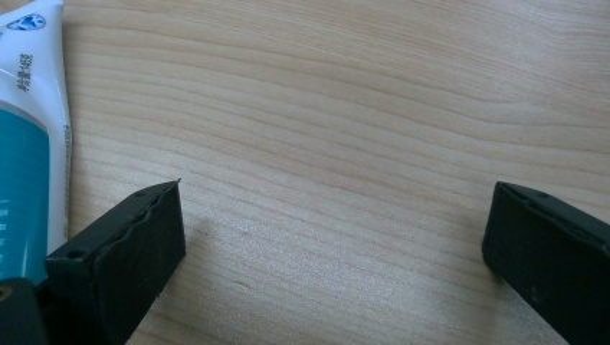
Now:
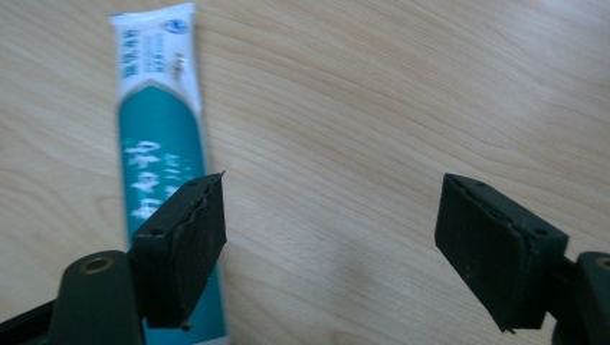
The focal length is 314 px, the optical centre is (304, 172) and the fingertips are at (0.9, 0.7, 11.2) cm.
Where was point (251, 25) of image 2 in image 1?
[146, 10]
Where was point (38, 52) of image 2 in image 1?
out of view
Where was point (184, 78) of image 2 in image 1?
[36, 86]
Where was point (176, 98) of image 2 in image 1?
[13, 113]
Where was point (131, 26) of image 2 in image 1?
out of view
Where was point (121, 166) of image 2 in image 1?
out of view
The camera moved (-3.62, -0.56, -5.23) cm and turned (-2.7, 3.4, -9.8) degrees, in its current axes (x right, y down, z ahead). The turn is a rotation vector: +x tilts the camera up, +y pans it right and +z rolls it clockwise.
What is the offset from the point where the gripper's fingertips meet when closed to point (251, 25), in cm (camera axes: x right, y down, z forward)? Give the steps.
Match in image 1: (146, 10)
Lens distortion: small
Without the rotation = (146, 10) rotated by (2.7, -3.4, 9.8) degrees = (150, -42)
Shift in x = 150 - 251 = -101 px
Pixels from centre = 150 - 304 = -154 px
Depth = (focal length * move right - pixels from centre * move ahead) / shift = (314 * (-3.62) - (-154) * (-5.23)) / (-101) = (-1136.68 - 805.42) / (-101) = -1942.1 / (-101) = 19.2 cm
Right of the camera = (x - centre x) * depth / focal length = (251 - 304) * 19.2 / 314 = -3.2 cm
Down from the camera = (y - centre y) * depth / focal length = (25 - 172) * 19.2 / 314 = -9.0 cm
Offset = (right, down, depth) - fingertips = (-3.2, -9.0, 19.2) - (0.9, 0.7, 11.2) = (-4.1, -9.7, 8.0) cm
Is that point where the fingertips would close? no
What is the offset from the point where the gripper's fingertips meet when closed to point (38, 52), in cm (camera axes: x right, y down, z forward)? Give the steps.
Match in image 1: out of view, so can't triangulate
Depth: about 16.7 cm
Right of the camera: about -14.3 cm
Down from the camera: about -6.4 cm
Offset = (right, down, depth) - fingertips = (-14.3, -6.4, 16.7) - (0.9, 0.7, 11.2) = (-15.2, -7.1, 5.5) cm
Is that point where the fingertips would close? no
